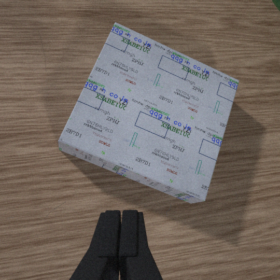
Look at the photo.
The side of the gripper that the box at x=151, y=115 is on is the right.
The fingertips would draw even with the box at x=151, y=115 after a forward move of 9.8 centimetres.
